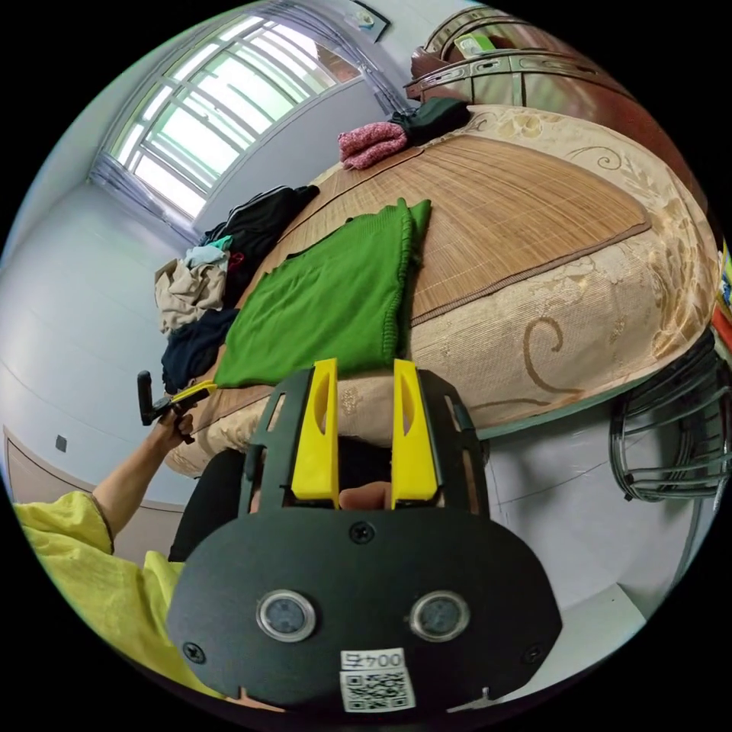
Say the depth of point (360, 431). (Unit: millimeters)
255
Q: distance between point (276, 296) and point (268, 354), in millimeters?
152
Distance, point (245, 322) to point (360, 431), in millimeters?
372
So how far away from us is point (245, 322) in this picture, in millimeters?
432
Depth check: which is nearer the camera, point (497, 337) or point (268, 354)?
point (497, 337)
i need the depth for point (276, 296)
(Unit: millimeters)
405
